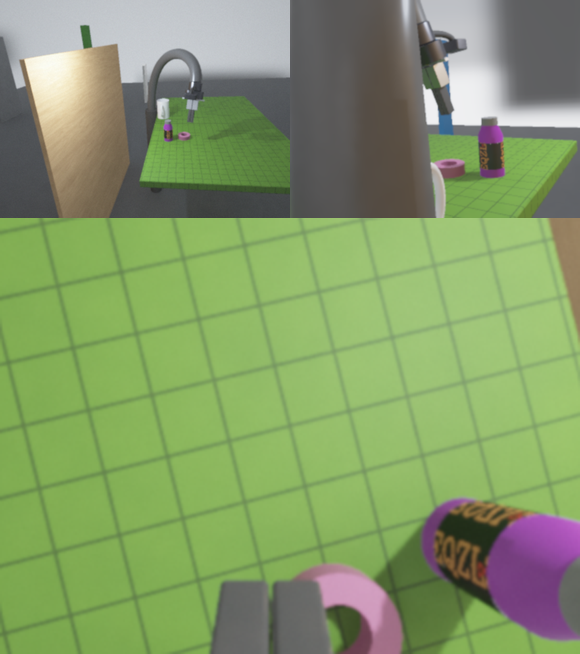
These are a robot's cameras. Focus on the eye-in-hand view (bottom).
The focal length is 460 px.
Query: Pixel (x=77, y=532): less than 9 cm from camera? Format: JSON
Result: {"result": false}
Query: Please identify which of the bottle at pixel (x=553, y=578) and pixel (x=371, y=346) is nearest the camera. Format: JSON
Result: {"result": "bottle at pixel (x=553, y=578)"}
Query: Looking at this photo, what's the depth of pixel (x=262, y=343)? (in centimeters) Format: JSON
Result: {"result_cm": 23.6}
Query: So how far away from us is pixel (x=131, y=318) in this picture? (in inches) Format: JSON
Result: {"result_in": 9.0}
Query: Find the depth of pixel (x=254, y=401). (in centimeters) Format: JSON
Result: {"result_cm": 23.4}
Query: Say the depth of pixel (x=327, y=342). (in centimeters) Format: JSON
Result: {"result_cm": 24.0}
